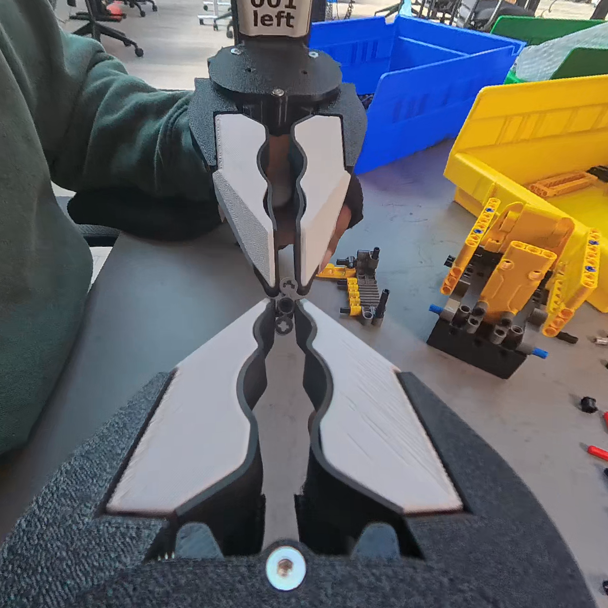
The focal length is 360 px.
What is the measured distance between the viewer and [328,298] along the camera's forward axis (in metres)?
0.287

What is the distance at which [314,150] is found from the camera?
18.1cm

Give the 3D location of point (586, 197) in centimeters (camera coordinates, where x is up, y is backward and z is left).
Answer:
(11.5, -42.9, -31.4)

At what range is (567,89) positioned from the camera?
388 mm

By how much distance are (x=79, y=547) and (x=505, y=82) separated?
0.727 meters

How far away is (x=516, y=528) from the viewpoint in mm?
59

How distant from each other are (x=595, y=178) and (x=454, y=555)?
0.536 m

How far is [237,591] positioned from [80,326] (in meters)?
0.252

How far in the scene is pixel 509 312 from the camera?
23.0cm

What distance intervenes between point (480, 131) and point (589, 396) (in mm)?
267

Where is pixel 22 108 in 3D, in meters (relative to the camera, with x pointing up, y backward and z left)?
(0.124, -0.237, 0.184)

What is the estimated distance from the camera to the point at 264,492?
0.579ft

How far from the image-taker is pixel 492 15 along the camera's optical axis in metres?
2.733

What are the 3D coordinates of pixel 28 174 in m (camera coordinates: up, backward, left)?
(0.082, -0.234, 0.181)

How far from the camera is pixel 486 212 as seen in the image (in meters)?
0.253

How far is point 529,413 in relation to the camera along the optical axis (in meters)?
0.224

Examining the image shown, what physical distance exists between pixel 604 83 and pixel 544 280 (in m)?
0.269
